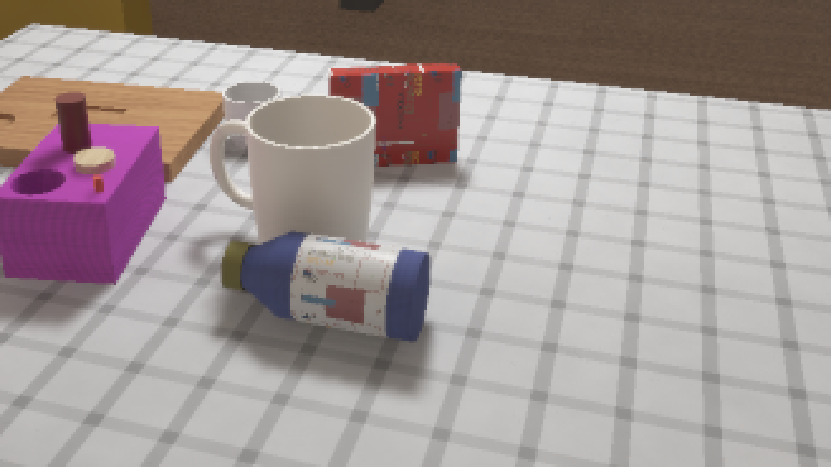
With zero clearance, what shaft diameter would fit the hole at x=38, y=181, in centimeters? 3.5 centimeters
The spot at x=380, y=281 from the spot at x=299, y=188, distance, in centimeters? 8.8 centimeters
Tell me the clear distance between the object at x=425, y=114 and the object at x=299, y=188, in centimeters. 7.4 centimeters
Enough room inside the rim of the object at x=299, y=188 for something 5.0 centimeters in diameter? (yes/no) yes
